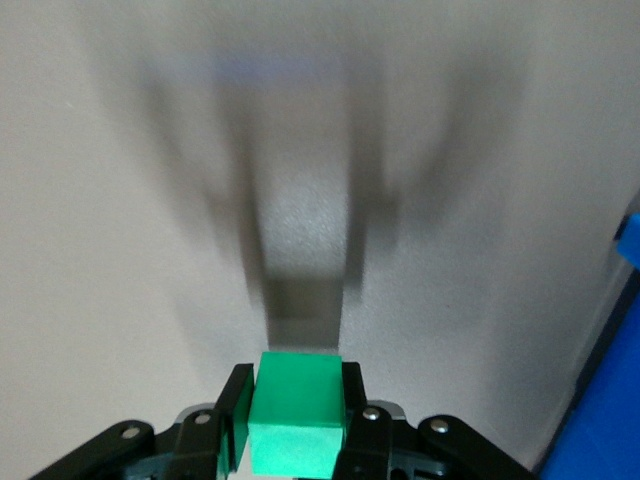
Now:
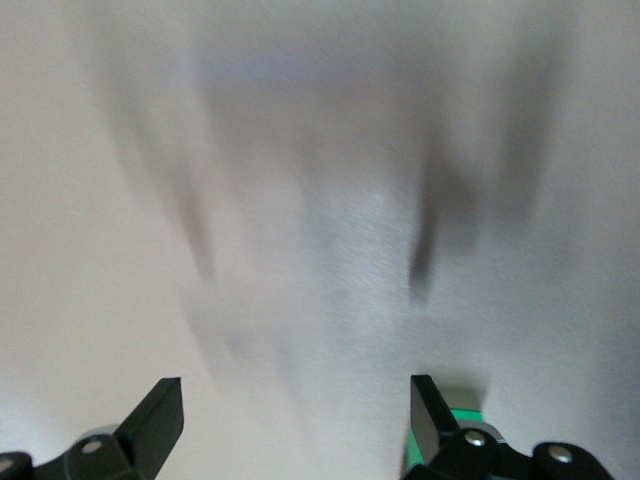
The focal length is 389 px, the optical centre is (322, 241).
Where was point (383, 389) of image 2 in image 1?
hidden
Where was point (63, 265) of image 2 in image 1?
out of view
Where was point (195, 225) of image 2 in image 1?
[62, 192]
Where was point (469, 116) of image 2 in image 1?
[340, 89]
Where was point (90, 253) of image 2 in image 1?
out of view
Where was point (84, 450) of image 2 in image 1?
on the gripper
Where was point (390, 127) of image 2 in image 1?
[263, 95]
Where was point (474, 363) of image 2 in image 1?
[361, 338]
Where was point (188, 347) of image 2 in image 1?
[66, 325]
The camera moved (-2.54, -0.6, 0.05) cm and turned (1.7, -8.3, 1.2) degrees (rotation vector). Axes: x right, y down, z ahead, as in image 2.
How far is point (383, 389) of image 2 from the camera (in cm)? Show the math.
Match in image 1: hidden, so can't triangulate
Depth by eye ~ 20.1 cm
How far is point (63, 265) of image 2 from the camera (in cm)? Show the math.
Match in image 1: out of view, so can't triangulate
Depth by eye ~ 18.0 cm
